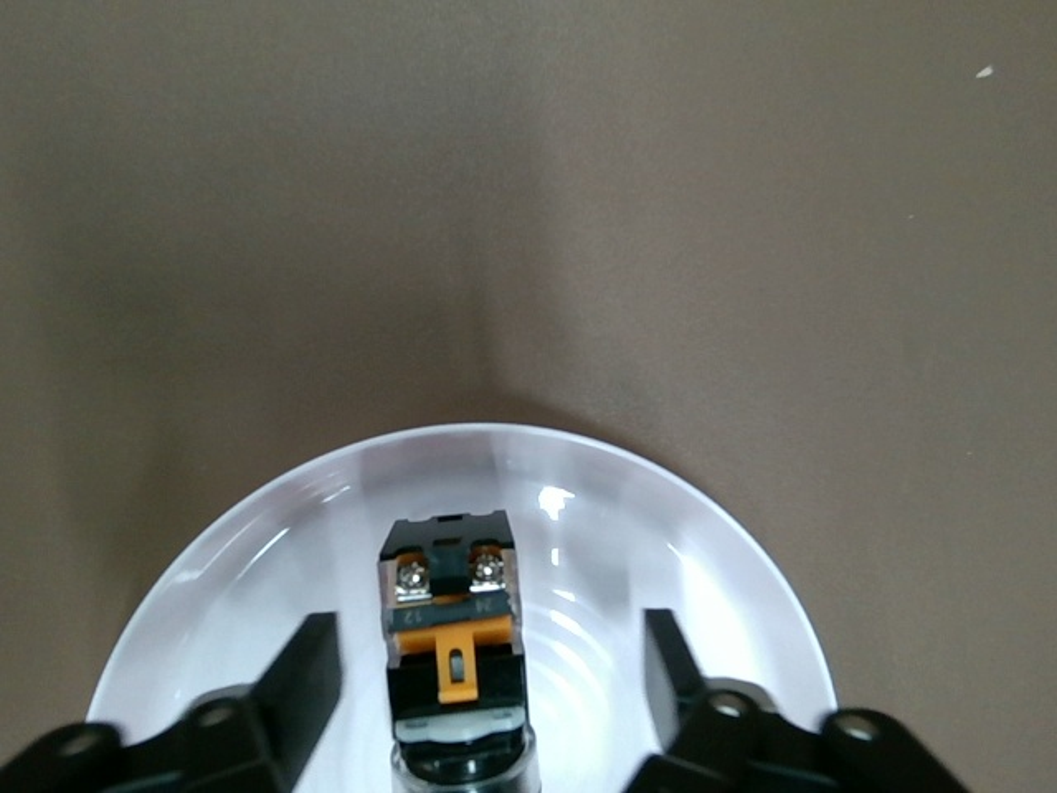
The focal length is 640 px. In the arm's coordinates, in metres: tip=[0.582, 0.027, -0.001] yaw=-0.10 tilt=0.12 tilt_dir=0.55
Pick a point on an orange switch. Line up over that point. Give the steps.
Orange switch: pixel (456, 636)
Going straight down, the gripper lands at: (490, 631)
Error right in the picture ≈ -0.008 m
Error up in the picture ≈ 0.011 m
Picture right, in the arm's axes = (cos(yaw), sin(yaw)) = (cos(-0.10), sin(-0.10)) = (0.995, -0.100)
Picture up, in the arm's axes = (-sin(yaw), cos(yaw)) = (0.100, 0.995)
Move = error right × picture right + error up × picture up = -0.008 × (0.995, -0.100) + 0.011 × (0.100, 0.995) = (-0.007, 0.012) m
Target = tip + move = (0.582, 0.027) + (-0.007, 0.012) = (0.575, 0.039) m
Distance to move = √((-0.007)² + 0.012²) = 0.014 m
Lined up before the move (within 0.02 m)? 0.014 < 0.02, so yes
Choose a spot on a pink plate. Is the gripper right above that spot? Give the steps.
Pink plate: pixel (696, 544)
Going straight down, the gripper lands at: (490, 631)
Error right in the picture ≈ 0.053 m
Error up in the picture ≈ 0.021 m
Picture right, in the arm's axes = (cos(yaw), sin(yaw)) = (cos(-0.10), sin(-0.10)) = (0.995, -0.100)
Picture up, in the arm's axes = (-sin(yaw), cos(yaw)) = (0.100, 0.995)
Move = error right × picture right + error up × picture up = 0.053 × (0.995, -0.100) + 0.021 × (0.100, 0.995) = (0.055, 0.016) m
Target = tip + move = (0.582, 0.027) + (0.055, 0.016) = (0.637, 0.043) m
Distance to move = √(0.055² + 0.016²) = 0.057 m
Lined up (within 0.02 m)? 0.057 ≥ 0.02, so no
